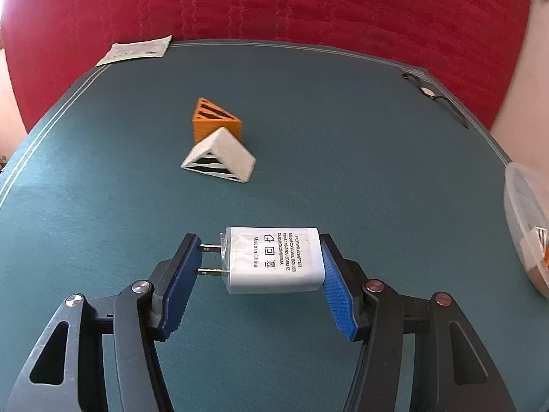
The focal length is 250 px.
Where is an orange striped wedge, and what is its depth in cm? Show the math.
Position in the image: (215, 122)
Edges: (192, 121), (239, 118)
Size in pixels = sqrt((239 - 192)^2 + (121 - 118)^2) = 47 px
Actual size ≈ 4.0 cm
Distance = focal length * actual size / size in pixels = 250 * 4.0 / 47 = 21.3 cm
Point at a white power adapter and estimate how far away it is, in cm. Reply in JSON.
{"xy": [273, 265], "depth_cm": 9.9}
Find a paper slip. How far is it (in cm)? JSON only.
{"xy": [138, 51], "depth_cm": 40.1}
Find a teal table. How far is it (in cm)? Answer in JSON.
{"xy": [100, 213], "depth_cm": 16.2}
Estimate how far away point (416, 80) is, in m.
0.400
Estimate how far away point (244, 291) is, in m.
0.099
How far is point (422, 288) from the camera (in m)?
0.136
